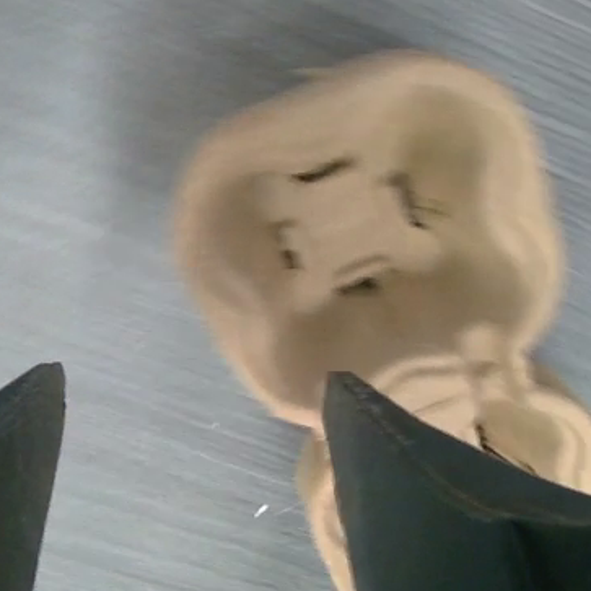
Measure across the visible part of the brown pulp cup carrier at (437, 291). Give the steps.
True size ~ 10.4 cm
Opposite edges: (222, 349), (564, 257)
Size in pixels = sqrt((564 - 222)**2 + (349 - 257)**2) = 354 px
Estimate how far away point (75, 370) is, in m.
0.275
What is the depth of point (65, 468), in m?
0.297
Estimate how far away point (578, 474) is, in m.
0.218
